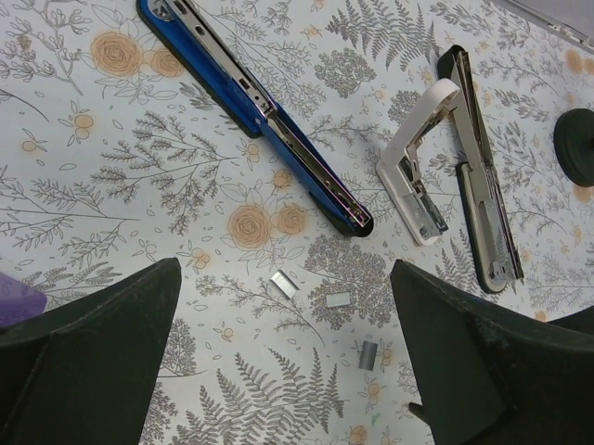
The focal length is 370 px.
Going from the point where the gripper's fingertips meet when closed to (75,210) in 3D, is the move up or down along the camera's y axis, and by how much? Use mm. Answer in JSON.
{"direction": "up", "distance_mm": 29}

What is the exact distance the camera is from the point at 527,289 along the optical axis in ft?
1.474

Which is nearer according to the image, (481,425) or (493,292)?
(481,425)

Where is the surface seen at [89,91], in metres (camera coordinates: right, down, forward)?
(-0.161, -0.108, 0.289)

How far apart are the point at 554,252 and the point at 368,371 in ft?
1.052

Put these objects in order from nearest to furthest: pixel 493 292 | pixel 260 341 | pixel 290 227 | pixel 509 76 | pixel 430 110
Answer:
1. pixel 430 110
2. pixel 260 341
3. pixel 290 227
4. pixel 493 292
5. pixel 509 76

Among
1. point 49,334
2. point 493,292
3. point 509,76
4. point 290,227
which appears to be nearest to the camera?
point 49,334

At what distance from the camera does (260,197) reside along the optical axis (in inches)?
13.11

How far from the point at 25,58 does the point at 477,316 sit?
1.133ft

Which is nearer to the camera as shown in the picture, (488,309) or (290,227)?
(488,309)

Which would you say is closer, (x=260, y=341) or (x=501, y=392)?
(x=501, y=392)

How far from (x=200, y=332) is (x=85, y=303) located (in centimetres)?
21.5

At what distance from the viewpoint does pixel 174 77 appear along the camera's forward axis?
31.7cm

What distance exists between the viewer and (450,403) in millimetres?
98

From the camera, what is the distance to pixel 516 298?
0.440 m

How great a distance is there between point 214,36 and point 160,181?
131 mm

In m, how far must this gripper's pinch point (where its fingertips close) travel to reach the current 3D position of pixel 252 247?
0.178

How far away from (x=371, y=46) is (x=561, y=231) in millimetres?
357

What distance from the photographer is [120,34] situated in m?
0.304

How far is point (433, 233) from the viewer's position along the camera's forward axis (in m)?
0.371

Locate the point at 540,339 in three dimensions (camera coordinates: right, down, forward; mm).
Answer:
(49, 22, 70)

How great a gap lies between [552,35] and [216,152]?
0.553 metres

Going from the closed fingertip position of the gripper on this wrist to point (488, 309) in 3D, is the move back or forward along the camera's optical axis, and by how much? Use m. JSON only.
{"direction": "back", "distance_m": 0.056}

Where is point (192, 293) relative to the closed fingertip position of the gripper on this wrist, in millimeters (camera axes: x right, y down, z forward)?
(-79, 38, 151)

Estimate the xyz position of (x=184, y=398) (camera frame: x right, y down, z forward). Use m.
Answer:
(-0.084, 0.137, 0.287)

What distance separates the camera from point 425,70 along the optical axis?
0.431m

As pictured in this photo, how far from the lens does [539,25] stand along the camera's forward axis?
530mm
